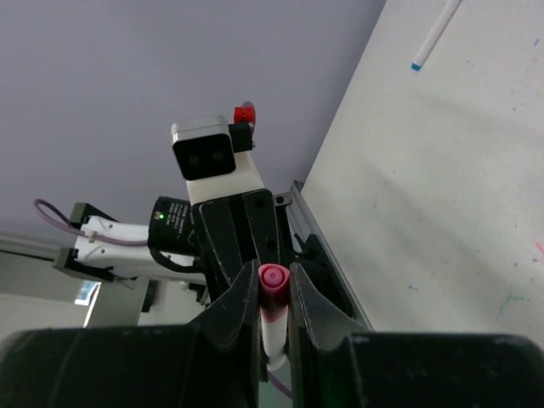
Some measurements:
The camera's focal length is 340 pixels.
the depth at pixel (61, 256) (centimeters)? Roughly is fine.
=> 43 centimeters.
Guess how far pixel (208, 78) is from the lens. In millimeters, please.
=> 641 millimeters.
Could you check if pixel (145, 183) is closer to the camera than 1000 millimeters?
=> Yes.
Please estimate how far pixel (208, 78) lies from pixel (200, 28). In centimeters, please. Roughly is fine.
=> 9 centimeters.
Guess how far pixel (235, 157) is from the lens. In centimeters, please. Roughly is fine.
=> 26 centimeters.
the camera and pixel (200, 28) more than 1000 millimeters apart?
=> No.
